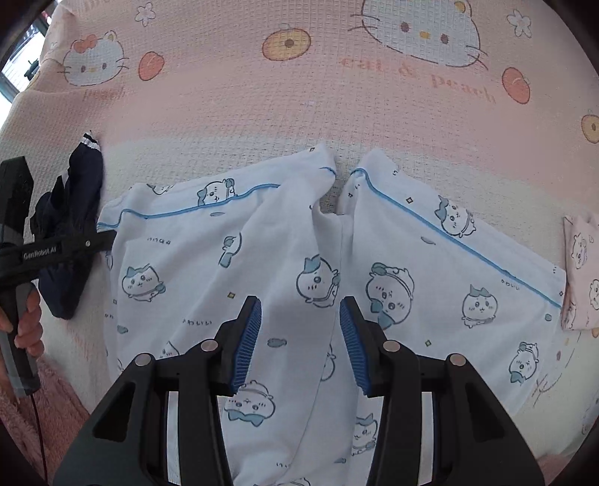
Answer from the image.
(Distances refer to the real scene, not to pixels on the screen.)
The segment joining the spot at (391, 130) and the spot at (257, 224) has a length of 130 millimetres.
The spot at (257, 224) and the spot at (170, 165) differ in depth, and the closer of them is the spot at (257, 224).
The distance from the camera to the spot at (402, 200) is 138 millimetres.
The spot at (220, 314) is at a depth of 135 millimetres.
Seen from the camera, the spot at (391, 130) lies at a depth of 156 millimetres.
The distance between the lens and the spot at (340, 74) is 174 millimetres.
